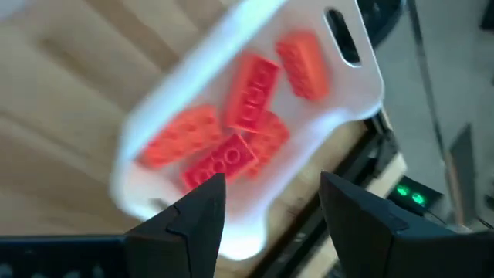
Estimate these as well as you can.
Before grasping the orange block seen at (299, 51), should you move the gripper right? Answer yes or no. Yes
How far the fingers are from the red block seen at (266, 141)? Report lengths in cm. 13.5 centimetres
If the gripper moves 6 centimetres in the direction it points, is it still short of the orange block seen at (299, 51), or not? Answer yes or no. Yes
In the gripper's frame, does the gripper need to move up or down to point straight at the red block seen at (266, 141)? Down
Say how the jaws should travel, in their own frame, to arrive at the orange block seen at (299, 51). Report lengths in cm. Right by 3.2 centimetres, up by 5.2 centimetres, forward by 13.8 centimetres
